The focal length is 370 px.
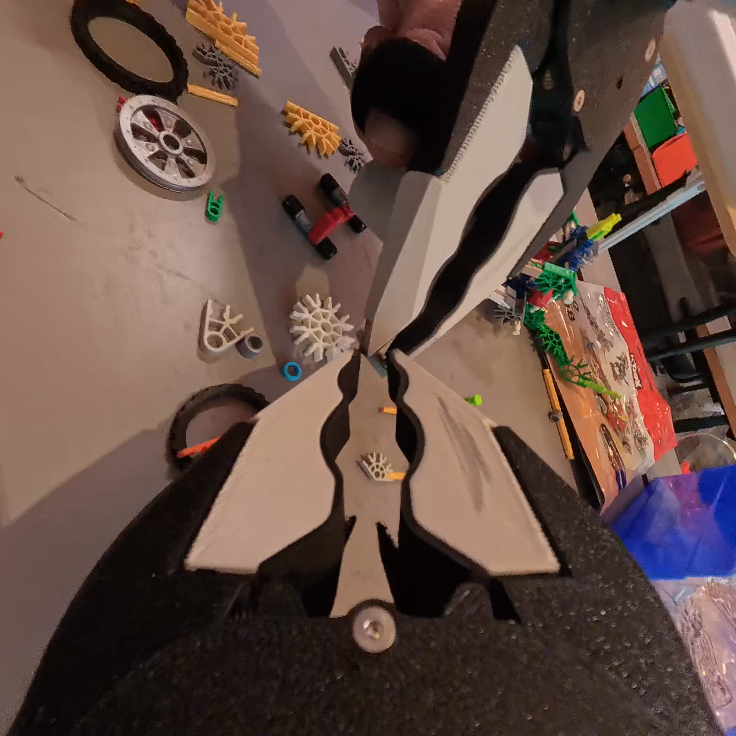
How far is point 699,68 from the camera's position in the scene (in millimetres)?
258

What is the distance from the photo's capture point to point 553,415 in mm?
330

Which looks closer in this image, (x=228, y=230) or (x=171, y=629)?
(x=171, y=629)

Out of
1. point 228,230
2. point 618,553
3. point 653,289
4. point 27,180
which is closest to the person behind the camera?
point 618,553

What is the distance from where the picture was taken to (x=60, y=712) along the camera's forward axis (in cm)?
4.4

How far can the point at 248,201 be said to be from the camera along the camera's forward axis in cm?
20.3

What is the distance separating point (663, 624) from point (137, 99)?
238mm

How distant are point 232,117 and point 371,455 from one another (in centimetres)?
19.8

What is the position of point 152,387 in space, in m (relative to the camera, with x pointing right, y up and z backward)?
(-0.084, -0.008, -0.147)

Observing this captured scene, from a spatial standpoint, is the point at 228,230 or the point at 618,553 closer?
the point at 618,553

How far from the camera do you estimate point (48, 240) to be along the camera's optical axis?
14.2 centimetres

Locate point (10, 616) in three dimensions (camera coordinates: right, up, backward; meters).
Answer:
(-0.104, -0.073, -0.105)

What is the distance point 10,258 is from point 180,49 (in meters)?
0.138

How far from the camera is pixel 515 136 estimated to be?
0.126 meters

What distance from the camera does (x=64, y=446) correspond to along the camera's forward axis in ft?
0.412

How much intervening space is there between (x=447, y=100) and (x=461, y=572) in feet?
0.401

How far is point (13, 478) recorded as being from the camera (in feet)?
0.380

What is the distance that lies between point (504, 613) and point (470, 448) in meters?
0.036

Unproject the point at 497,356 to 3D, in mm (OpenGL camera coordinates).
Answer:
(110, 8, -311)

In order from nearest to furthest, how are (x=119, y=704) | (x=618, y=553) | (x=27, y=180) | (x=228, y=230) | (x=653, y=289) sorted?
(x=119, y=704)
(x=618, y=553)
(x=27, y=180)
(x=228, y=230)
(x=653, y=289)

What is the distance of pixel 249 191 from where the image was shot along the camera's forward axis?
0.674ft

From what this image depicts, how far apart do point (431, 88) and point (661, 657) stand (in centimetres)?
14.8
